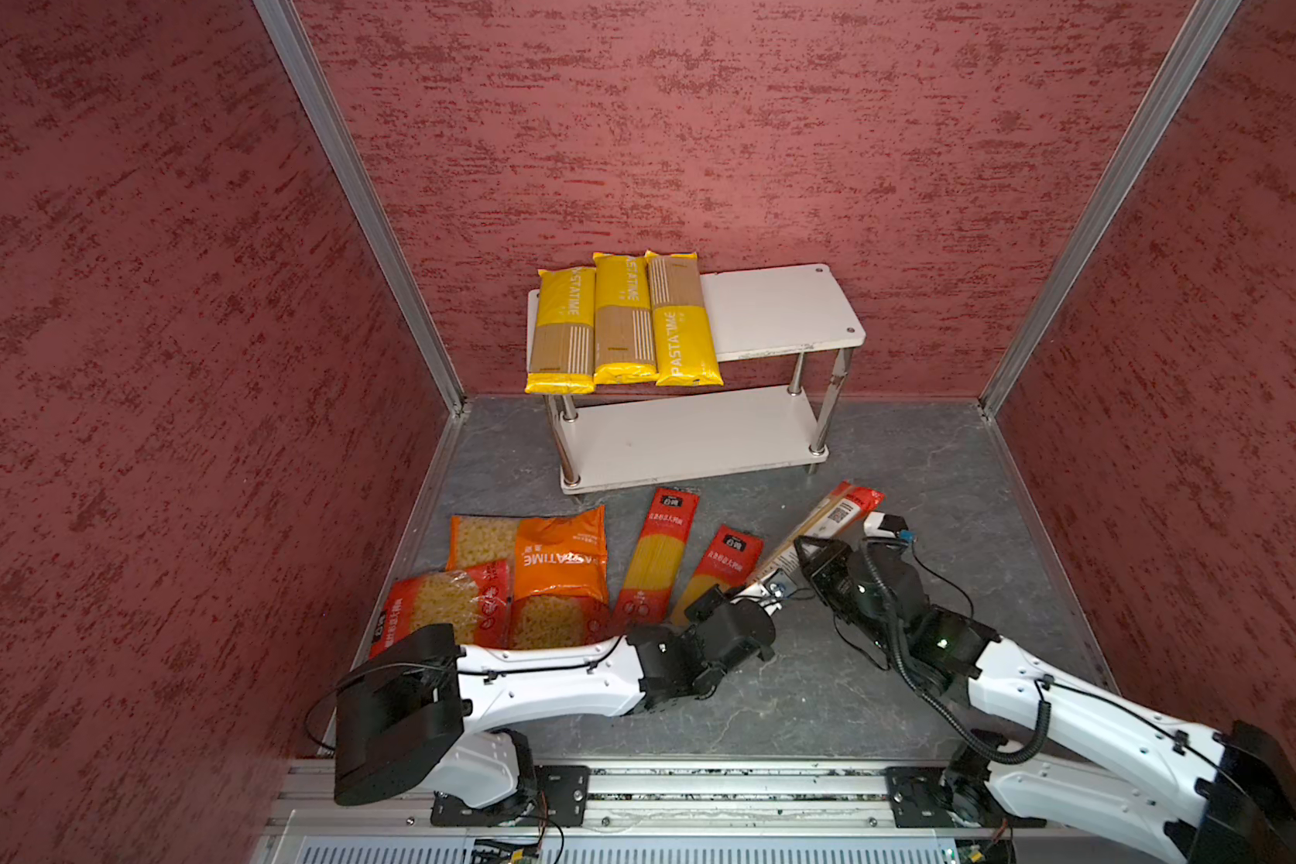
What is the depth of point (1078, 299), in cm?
100.1
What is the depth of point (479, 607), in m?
0.857
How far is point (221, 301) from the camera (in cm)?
65.6
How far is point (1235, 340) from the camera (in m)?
0.705
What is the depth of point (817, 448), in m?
1.055
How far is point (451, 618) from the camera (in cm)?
85.4
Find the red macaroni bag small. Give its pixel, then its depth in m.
(473, 601), 0.865 m
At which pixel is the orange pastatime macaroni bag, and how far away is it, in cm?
(564, 548), 93.1 cm
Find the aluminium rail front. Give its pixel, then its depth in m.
(781, 801), 0.767 m
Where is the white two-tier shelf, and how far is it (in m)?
(800, 310), 0.871 m
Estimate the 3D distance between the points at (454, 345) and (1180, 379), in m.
1.250
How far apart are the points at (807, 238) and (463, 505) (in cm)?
79.2
